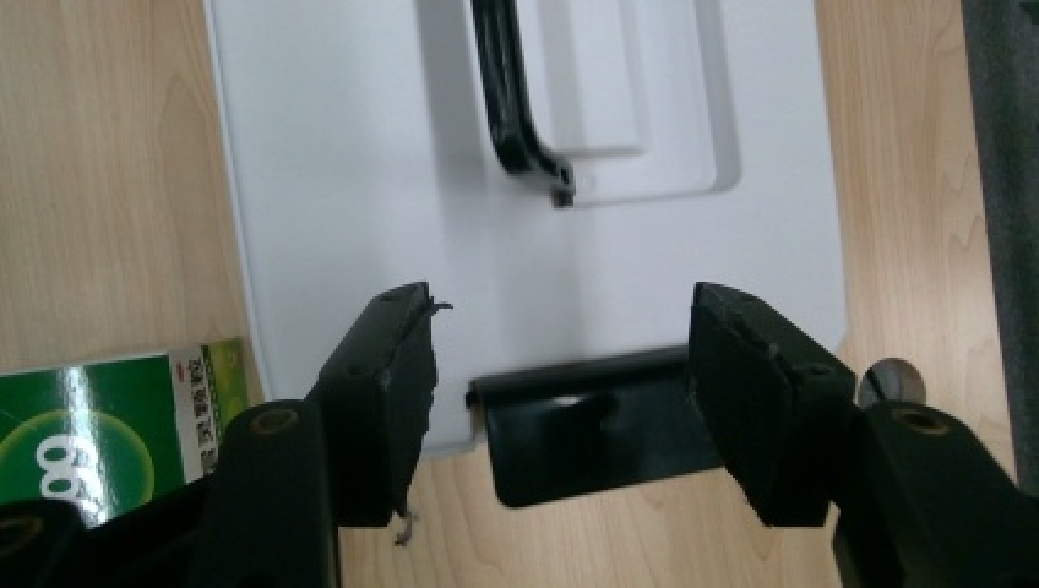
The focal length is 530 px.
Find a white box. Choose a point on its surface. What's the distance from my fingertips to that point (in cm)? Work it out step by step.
Where the fingertips would meet: pixel (560, 324), depth ≈ 11.2 cm
White box: pixel (368, 221), depth ≈ 14.1 cm
Forward = object depth − fingertip depth = 14.1 − 11.2 = 2.9 cm
Right of the fingertips ≈ -4.8 cm
Down from the fingertips ≈ -2.6 cm
Total distance = √(forward² + right² + down²) = √(2.9² + (-4.8)² + (-2.6)²) = 6.2 cm
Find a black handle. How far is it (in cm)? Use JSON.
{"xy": [515, 104], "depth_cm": 11.7}
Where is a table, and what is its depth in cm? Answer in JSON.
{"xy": [99, 148], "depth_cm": 25.9}
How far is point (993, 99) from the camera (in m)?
1.08
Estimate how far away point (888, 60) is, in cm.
33.1
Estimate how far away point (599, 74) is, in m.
0.15
